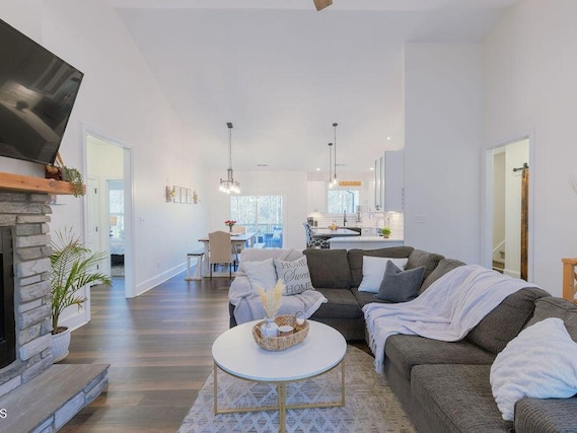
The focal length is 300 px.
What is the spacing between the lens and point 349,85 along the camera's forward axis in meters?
5.08

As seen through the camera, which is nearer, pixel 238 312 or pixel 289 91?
pixel 238 312

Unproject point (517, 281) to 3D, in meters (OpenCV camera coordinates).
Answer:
(1.52, 0.43, 1.92)

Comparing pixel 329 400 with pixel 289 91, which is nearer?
pixel 329 400

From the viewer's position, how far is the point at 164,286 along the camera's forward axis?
5156mm

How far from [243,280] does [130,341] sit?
1305 millimetres

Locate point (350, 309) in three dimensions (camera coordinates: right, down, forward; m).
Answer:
(0.59, 0.88, 2.77)

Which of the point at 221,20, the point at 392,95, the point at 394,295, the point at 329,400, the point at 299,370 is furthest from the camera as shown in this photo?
the point at 392,95

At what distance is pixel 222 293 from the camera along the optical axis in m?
4.67

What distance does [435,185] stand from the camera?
4.28 metres

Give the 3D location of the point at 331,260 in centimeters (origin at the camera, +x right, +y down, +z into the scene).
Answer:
(49, 50, 337)

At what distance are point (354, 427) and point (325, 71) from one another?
4.71 m

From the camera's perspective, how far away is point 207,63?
4.75 metres

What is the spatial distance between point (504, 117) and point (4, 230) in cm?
523

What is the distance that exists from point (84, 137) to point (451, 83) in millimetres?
4897

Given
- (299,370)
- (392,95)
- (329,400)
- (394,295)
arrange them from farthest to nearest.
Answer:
1. (392,95)
2. (394,295)
3. (329,400)
4. (299,370)

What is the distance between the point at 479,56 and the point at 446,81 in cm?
59

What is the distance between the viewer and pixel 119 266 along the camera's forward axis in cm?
657

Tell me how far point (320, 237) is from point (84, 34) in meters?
5.07

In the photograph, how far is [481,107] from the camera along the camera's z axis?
424 centimetres

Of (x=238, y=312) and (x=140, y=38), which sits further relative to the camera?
(x=140, y=38)

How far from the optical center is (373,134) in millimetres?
6779

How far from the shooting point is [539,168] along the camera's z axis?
3.34 metres
